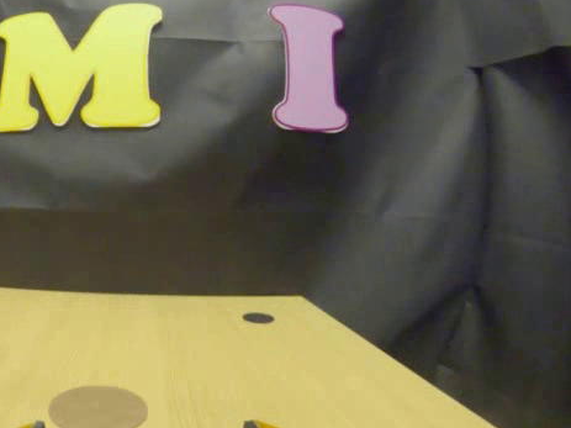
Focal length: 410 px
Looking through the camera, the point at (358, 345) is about 20.4 inches away.
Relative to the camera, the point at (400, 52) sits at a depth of 31.8 inches.
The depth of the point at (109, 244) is 26.2 inches.
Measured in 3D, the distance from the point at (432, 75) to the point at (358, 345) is 26.3 inches.
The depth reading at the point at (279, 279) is 30.1 inches.
